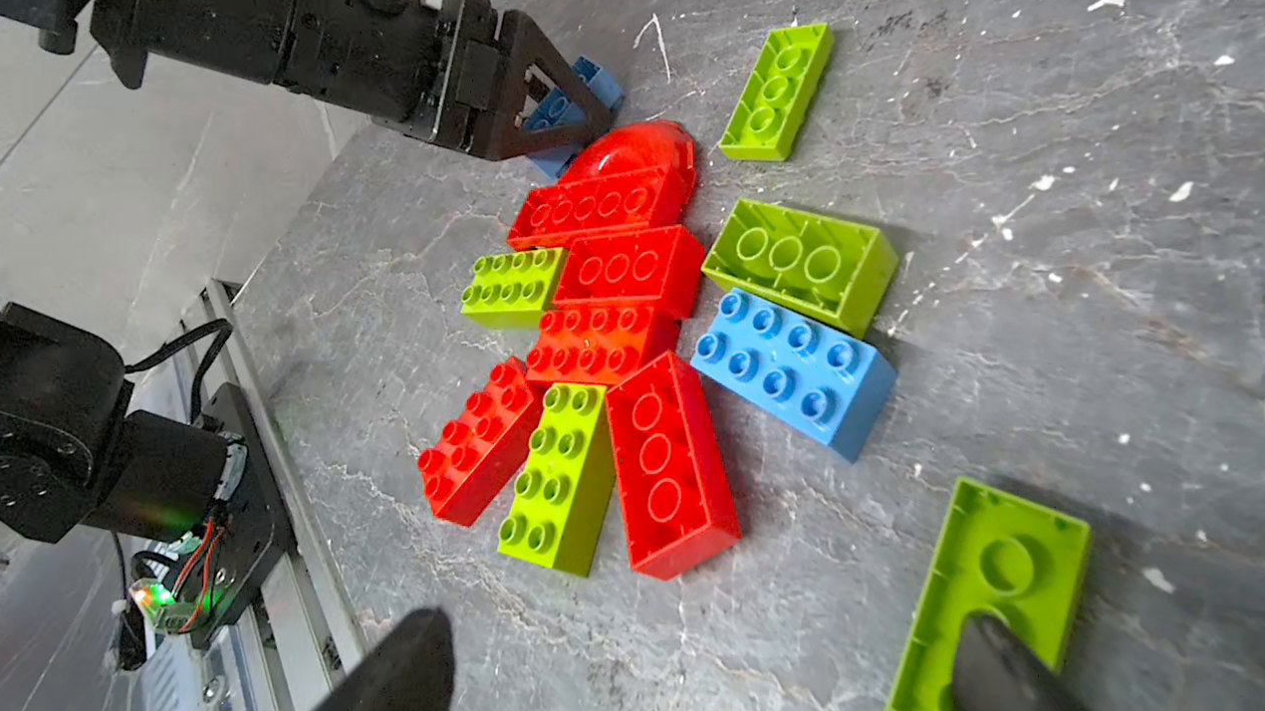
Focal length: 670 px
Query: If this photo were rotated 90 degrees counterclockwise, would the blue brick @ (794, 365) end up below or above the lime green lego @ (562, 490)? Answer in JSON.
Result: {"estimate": "above"}
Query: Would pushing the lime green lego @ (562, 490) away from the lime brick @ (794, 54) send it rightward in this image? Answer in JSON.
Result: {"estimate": "no"}
